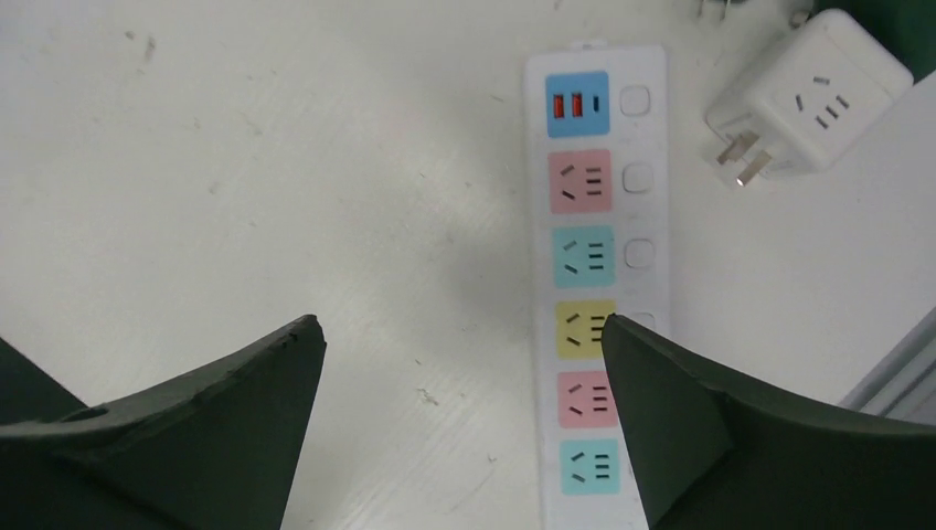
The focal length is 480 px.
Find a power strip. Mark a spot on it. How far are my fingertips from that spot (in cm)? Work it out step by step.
Where the fingertips would meet: at (464, 326), depth ≈ 14.9 cm
Power strip: at (593, 87), depth ≈ 25.8 cm
Ahead = object depth - fingertip depth = 25.8 - 14.9 = 10.9 cm
Right of the fingertips ≈ 6.9 cm
Down from the fingertips ≈ -11.6 cm
Straight-line distance = √(ahead² + right² + down²) = √(10.9² + 6.9² + (-11.6)²) = 17.3 cm
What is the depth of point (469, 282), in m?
0.304
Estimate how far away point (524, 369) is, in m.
0.306
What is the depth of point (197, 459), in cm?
8.1
